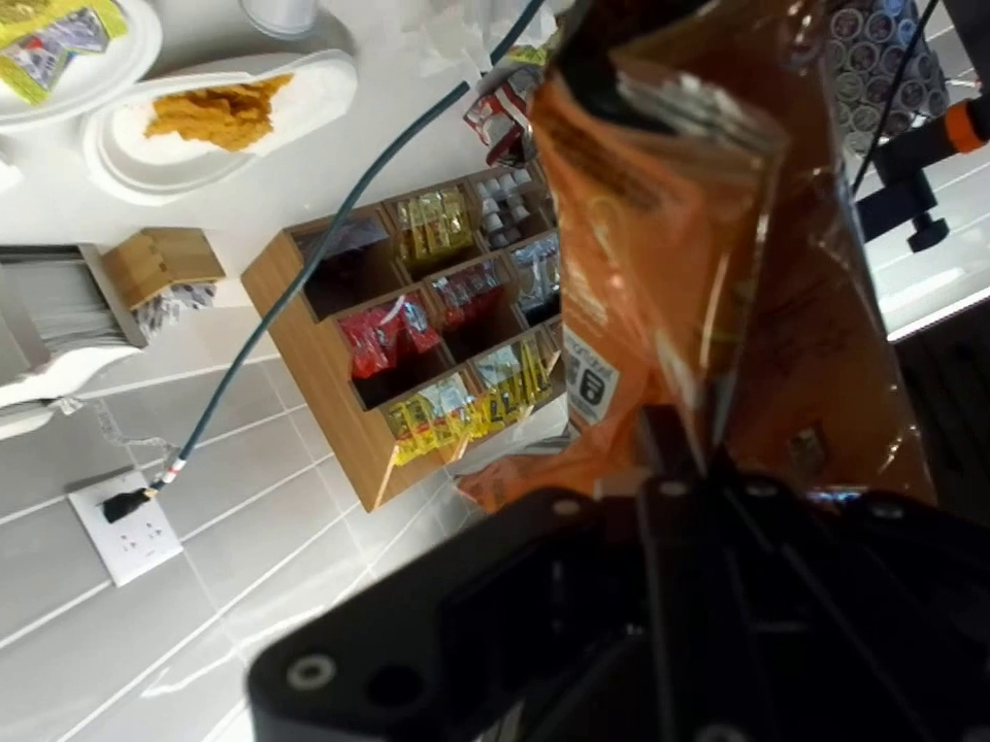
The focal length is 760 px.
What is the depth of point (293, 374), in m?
1.179
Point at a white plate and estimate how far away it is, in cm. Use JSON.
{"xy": [157, 168], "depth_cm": 65.4}
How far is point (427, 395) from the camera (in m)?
1.092
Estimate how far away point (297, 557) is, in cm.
117.8
